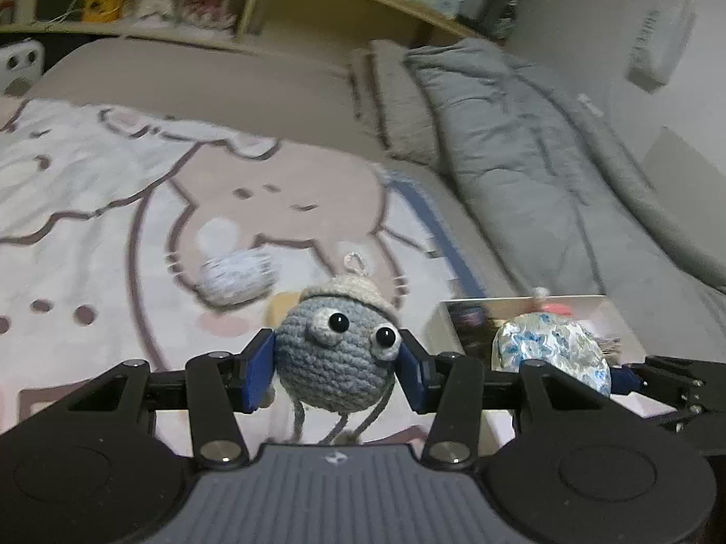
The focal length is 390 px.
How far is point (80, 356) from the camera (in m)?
0.24
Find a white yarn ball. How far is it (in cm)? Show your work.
Position in the image: (238, 280)
Opposite edges: (231, 252), (245, 303)
Apparent span = sqrt((245 - 231)**2 + (303 - 252)**2) = 53 px
Physical span ~ 4.8 cm
Distance = focal length * physical span / apparent span = 390 * 4.8 / 53 = 35.3 cm
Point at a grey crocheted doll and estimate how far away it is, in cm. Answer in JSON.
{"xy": [331, 350], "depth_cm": 12.8}
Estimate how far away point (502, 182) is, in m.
0.68
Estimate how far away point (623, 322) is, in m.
0.44
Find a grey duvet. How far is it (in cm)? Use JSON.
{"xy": [544, 181], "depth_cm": 68.5}
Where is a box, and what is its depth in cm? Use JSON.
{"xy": [440, 316], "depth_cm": 38.7}
